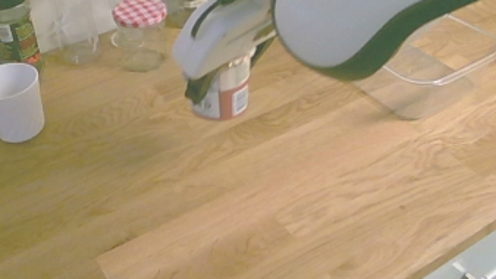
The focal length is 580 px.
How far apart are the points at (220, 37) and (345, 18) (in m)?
0.161
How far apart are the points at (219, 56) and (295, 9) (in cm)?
17.0
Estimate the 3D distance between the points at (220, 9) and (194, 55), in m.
0.051
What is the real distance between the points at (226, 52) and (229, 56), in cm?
1.7
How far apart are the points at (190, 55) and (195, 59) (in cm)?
0.7
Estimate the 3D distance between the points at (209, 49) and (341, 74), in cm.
15.1
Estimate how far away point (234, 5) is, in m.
0.501
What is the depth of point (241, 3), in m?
0.510
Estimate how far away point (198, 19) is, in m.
0.480
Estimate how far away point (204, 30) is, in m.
0.496
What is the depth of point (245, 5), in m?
0.515
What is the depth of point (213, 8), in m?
0.481
